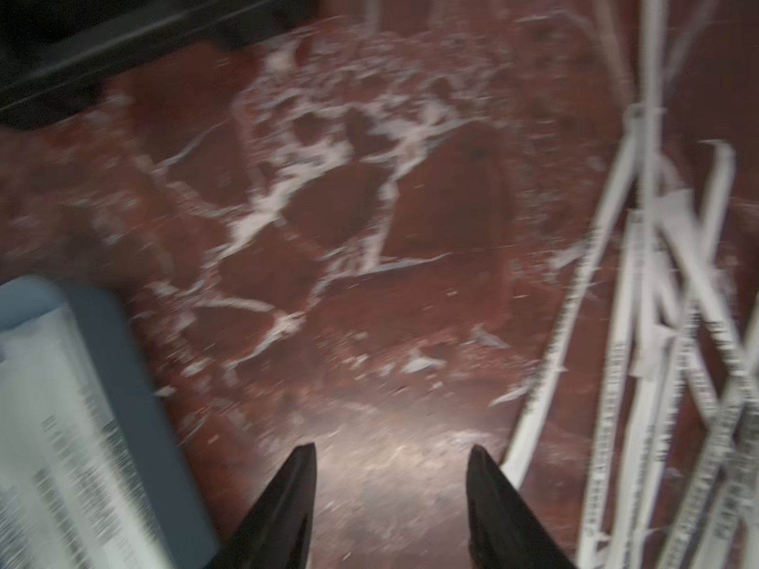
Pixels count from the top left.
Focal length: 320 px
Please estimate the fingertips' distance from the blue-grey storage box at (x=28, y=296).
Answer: 26.3 centimeters
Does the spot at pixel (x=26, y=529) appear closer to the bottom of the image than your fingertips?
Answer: yes
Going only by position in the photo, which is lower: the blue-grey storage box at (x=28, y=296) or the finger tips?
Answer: the finger tips
